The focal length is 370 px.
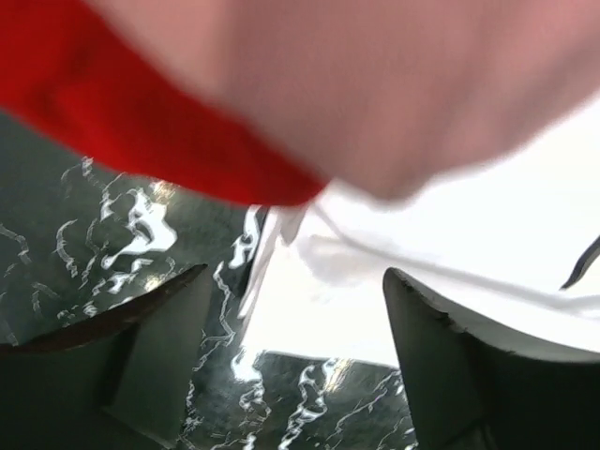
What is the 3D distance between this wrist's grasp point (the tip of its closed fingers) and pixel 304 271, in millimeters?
74

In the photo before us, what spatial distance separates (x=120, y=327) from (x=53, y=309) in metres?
0.19

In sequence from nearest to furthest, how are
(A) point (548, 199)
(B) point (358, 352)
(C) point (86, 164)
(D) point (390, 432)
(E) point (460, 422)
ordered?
(E) point (460, 422)
(C) point (86, 164)
(A) point (548, 199)
(B) point (358, 352)
(D) point (390, 432)

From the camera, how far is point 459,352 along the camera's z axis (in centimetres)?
7.9

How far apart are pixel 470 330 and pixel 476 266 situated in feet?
0.54

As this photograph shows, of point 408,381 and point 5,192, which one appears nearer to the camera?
point 408,381

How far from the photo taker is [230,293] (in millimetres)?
232

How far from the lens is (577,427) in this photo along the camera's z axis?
50 mm

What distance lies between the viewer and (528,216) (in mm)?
211

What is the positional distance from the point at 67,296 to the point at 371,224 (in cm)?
19.2

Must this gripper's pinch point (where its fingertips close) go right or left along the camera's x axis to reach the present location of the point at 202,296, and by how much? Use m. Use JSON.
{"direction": "left", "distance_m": 0.035}

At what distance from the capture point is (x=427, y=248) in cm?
22.0

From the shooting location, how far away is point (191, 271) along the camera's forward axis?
13.2 centimetres

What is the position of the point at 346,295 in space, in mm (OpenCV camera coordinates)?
(29, 44, 238)

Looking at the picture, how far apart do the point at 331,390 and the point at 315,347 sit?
2.26 inches

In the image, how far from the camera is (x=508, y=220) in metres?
0.21

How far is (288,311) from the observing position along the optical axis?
24.3cm

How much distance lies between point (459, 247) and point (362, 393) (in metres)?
0.16

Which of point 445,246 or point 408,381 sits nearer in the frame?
point 408,381

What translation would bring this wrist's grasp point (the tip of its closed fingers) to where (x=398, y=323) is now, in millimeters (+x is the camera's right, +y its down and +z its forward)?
(36, 14, -21)

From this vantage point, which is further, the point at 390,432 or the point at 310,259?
the point at 390,432

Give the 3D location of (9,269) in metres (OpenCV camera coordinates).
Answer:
(-0.171, 0.024, 0.212)

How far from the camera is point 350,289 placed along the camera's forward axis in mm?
235

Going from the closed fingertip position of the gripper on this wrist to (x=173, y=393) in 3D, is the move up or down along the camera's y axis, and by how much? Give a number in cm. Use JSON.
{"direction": "down", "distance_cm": 2.9}

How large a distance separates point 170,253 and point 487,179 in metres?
0.18

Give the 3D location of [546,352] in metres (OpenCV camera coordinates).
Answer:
(0.044, 0.022, 0.065)

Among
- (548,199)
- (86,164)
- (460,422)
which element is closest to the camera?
(460,422)
